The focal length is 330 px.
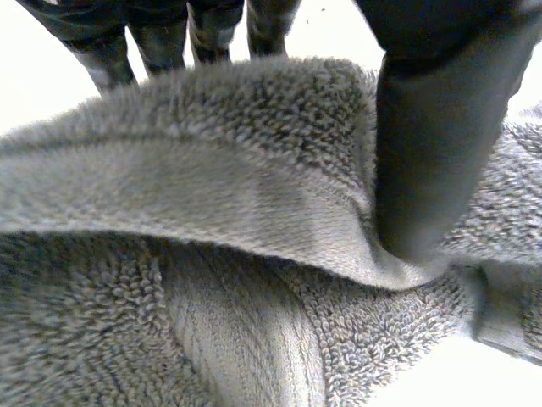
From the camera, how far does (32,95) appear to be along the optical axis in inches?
18.28

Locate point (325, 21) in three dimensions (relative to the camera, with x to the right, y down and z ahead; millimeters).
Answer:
(100, -345, 617)

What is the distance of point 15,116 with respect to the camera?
18.27 inches

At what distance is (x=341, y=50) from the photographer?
654 mm

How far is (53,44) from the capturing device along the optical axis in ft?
1.493

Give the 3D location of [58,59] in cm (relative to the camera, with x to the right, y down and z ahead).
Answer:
(-30.0, -20.6, 46.3)

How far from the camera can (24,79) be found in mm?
454

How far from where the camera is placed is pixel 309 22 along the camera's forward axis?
23.78 inches

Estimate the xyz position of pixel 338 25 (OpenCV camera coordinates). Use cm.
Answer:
(12.7, -34.6, 63.1)

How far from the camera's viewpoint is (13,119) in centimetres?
46.4

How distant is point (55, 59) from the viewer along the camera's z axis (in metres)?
0.461

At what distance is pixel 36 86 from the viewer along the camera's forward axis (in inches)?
18.22
